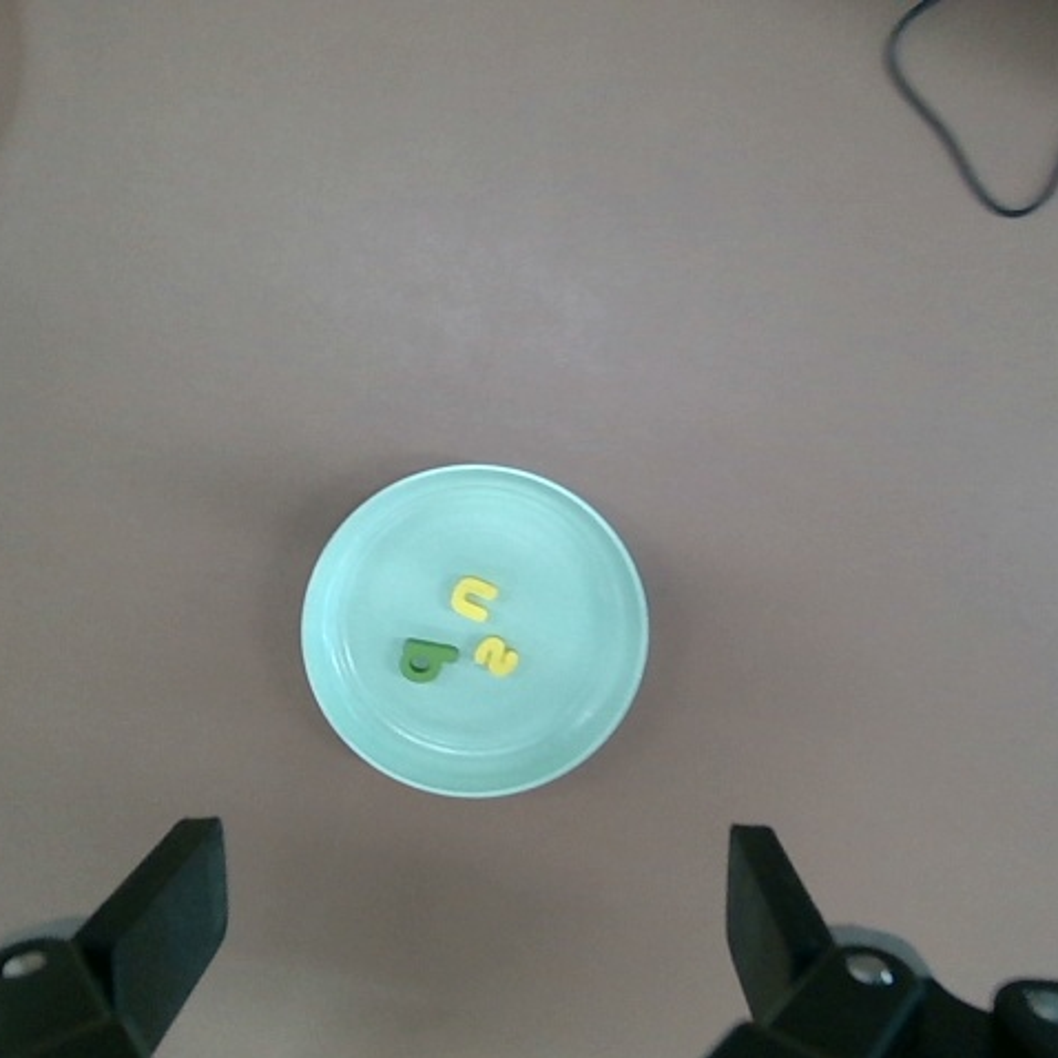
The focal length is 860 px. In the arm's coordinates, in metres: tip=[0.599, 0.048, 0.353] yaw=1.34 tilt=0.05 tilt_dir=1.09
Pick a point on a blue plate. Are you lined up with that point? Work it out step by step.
Blue plate: pixel (474, 625)
Going straight down, the gripper lands at: (488, 560)
Error right in the picture ≈ -0.009 m
Error up in the picture ≈ -0.039 m
Picture right, in the arm's axes = (cos(yaw), sin(yaw)) = (cos(1.34), sin(1.34)) = (0.229, 0.973)
Picture up, in the arm's axes = (-sin(yaw), cos(yaw)) = (-0.973, 0.229)
Move = error right × picture right + error up × picture up = -0.009 × (0.229, 0.973) + (-0.039) × (-0.973, 0.229) = (0.036, -0.018) m
Goal = tip + move = (0.599, 0.048) + (0.036, -0.018) = (0.635, 0.030) m
Distance to move = √(0.036² + (-0.018)²) = 0.040 m
Lined up (within 0.02 m)? 0.040 ≥ 0.02, so no
